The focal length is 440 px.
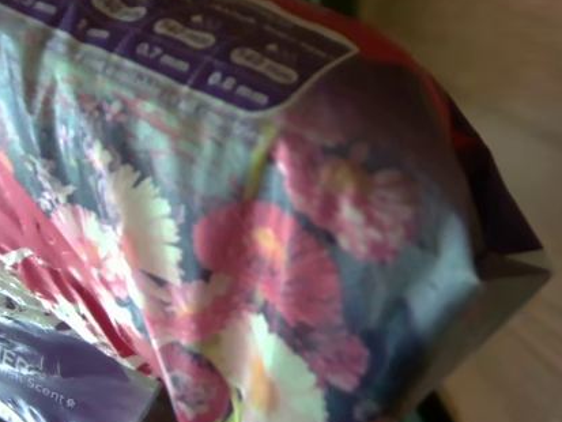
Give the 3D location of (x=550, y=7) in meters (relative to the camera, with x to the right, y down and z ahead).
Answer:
(0.136, -0.103, 0.237)

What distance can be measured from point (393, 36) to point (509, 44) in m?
0.16

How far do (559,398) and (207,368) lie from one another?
0.28 m

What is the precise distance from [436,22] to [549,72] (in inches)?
4.79

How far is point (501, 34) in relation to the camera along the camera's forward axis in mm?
276

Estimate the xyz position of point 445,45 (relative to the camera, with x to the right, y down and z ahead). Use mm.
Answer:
(119, -121, 334)

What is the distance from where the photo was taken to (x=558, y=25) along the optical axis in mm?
234

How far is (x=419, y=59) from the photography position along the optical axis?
372 mm

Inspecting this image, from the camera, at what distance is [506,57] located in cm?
27.3

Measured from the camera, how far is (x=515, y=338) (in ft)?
1.00

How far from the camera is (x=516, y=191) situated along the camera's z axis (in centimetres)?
28.3

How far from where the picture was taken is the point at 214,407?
0.212 feet

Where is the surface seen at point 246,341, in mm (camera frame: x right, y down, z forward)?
(-5, 19, 64)

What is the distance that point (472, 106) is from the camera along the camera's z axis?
0.31 metres

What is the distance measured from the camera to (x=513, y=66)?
26.9 centimetres
